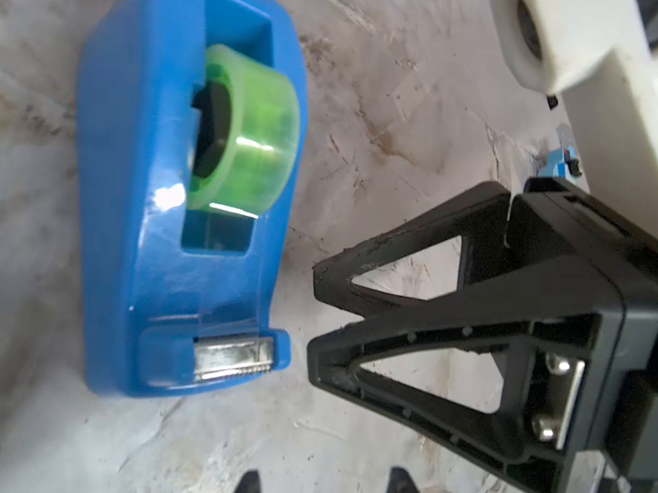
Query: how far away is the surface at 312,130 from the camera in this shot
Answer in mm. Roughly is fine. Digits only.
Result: 210
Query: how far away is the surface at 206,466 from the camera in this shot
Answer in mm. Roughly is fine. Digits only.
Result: 154
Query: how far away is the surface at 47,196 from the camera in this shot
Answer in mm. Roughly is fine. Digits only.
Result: 131
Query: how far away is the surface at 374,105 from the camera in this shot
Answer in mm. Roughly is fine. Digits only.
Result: 246
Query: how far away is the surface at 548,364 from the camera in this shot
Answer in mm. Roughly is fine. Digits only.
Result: 118
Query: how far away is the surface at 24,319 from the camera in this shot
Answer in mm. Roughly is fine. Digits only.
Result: 123
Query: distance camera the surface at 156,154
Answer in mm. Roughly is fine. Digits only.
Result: 109
